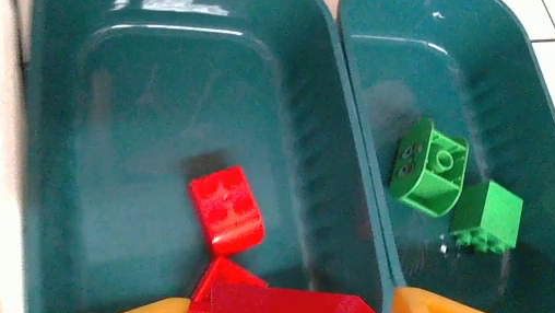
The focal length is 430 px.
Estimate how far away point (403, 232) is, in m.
0.306
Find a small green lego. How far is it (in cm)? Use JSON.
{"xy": [487, 213], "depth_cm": 29.8}
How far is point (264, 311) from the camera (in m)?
0.074
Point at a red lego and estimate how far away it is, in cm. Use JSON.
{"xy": [232, 221], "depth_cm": 24.6}
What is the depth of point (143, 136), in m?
0.264
